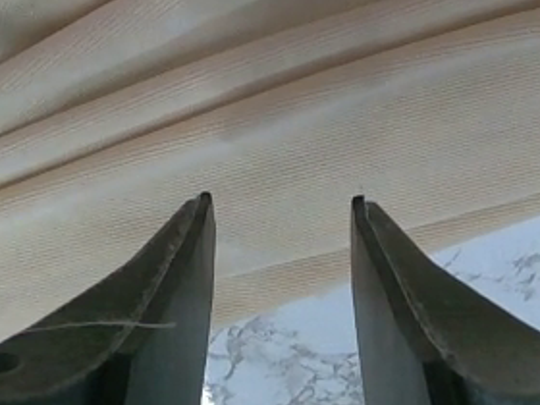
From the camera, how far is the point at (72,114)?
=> Looks like 0.168 metres.
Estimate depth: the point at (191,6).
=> 0.153 metres or so.
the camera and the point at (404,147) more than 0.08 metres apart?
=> Yes.
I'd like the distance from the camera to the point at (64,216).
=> I'd estimate 0.183 metres.
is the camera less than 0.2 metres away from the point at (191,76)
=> Yes.
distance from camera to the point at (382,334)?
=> About 0.104 metres.
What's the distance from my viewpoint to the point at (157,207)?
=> 0.187 metres from the camera.
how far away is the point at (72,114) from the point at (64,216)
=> ~0.028 metres
